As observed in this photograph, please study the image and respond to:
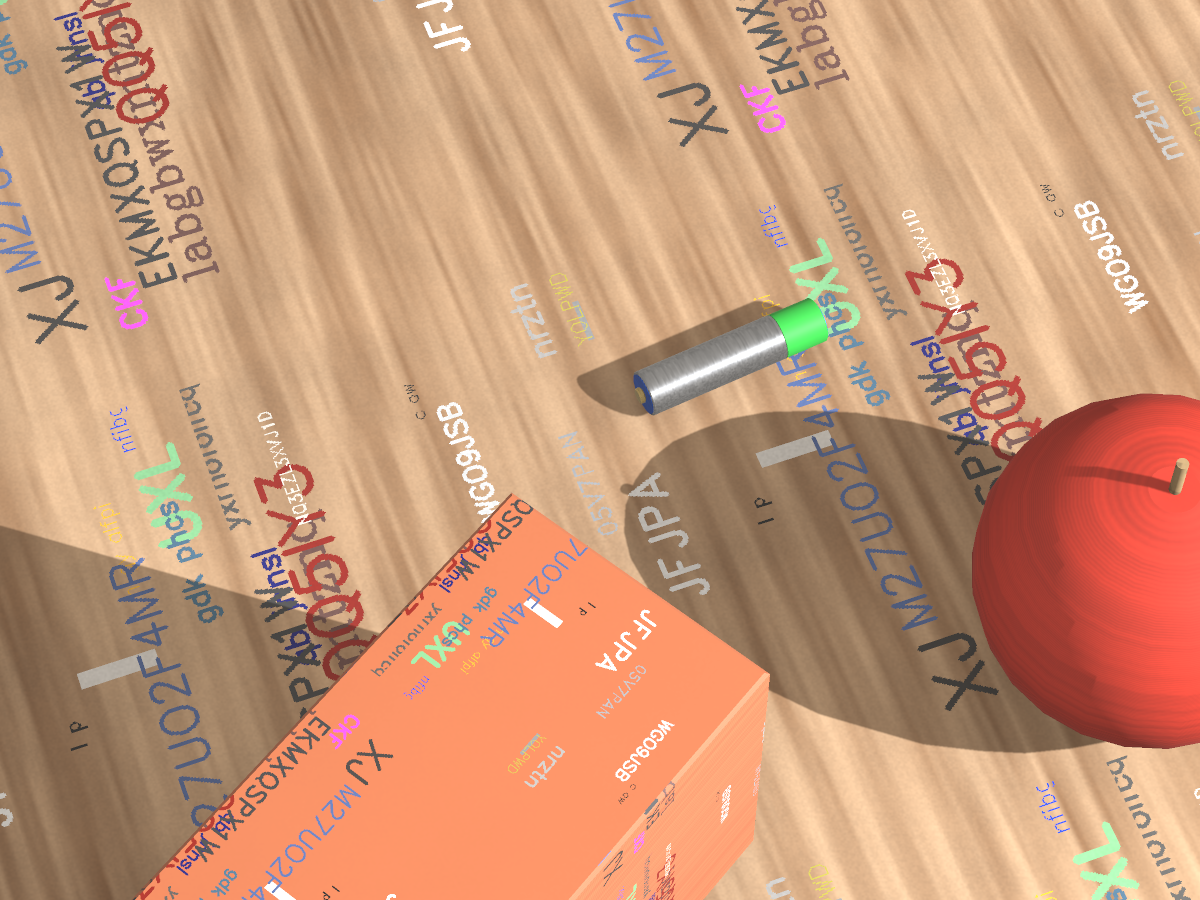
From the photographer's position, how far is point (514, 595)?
64.2 cm

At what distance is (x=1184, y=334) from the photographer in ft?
2.506

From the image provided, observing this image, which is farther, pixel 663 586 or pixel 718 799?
pixel 663 586

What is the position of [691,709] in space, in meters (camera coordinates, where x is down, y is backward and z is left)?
(0.048, -0.630, -0.017)

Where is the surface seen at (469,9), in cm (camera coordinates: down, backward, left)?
(-10.5, -81.0, 3.1)

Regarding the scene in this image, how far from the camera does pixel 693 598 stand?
2.394 ft

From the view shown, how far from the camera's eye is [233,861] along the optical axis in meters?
0.614

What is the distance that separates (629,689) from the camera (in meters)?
0.632

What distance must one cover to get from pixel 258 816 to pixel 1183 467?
190mm

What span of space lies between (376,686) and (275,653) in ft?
0.312

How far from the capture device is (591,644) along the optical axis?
636 millimetres

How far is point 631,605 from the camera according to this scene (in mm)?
640

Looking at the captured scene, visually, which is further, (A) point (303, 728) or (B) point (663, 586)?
(B) point (663, 586)

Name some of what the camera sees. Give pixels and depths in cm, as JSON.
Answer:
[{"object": "battery", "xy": [730, 356], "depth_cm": 74.9}]

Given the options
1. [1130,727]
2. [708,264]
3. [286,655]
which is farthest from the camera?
[708,264]

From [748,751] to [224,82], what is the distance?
236 millimetres

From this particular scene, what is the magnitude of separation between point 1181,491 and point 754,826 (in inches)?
4.38

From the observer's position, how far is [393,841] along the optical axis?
616mm
